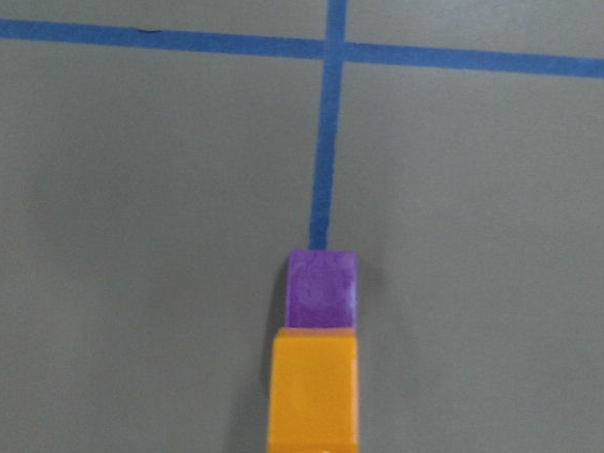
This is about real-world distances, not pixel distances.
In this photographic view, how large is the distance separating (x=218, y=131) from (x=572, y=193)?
0.181m

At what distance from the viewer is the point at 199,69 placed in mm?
245

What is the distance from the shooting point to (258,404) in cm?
24.0

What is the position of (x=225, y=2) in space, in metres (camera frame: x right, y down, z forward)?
(-0.039, -0.115, 0.245)

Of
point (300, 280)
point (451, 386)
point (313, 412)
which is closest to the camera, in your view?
point (313, 412)

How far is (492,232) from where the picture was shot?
9.38 inches

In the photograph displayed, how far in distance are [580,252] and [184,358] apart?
0.672ft

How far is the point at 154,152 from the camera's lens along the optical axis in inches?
9.65

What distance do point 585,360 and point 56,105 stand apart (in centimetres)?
29.6

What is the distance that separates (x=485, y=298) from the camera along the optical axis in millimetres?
238

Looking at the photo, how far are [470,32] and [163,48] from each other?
157 mm

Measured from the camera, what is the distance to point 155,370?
24.2 centimetres

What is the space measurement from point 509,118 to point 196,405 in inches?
8.40

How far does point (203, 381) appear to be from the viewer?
0.791 ft

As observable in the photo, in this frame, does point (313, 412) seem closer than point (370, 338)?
Yes

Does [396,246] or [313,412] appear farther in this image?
[396,246]

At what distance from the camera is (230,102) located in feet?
0.802

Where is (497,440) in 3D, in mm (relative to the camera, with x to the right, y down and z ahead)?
(97, 106, 236)

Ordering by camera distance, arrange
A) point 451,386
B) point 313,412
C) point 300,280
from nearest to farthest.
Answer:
1. point 313,412
2. point 300,280
3. point 451,386

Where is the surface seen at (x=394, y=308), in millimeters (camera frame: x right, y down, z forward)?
(46, 41, 239)

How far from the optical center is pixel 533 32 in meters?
0.240

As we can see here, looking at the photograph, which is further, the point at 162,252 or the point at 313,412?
the point at 162,252

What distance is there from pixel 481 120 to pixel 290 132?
0.317 feet
